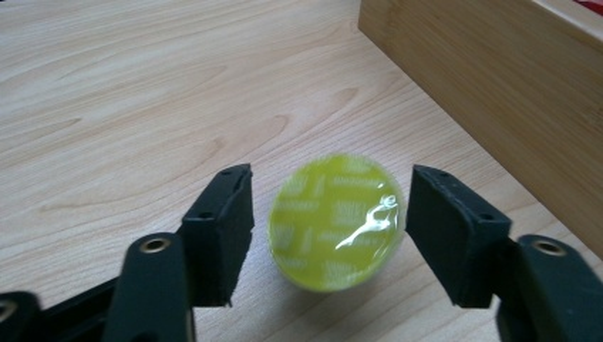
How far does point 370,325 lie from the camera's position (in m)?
0.129

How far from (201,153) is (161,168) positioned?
2.3cm

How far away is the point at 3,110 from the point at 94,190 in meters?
0.100

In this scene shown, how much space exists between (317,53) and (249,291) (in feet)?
0.544

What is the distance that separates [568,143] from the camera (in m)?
0.133

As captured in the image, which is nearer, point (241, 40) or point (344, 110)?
point (344, 110)

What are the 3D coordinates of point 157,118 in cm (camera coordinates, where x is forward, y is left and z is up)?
(19.2, 9.0, 3.3)

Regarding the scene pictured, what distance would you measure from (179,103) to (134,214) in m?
0.078

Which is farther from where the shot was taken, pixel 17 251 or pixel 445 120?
pixel 445 120

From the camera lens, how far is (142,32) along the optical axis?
0.241 meters

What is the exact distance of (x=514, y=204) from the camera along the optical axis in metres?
0.157

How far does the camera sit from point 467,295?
7.4cm

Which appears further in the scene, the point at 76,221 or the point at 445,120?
the point at 445,120

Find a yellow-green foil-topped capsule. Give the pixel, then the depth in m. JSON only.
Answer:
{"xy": [334, 221], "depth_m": 0.098}

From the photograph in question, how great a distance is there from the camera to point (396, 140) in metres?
0.180

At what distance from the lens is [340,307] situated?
13.4 centimetres

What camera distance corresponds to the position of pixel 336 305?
13.4cm

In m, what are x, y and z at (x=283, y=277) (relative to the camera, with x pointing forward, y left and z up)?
(0.141, 0.008, -0.048)
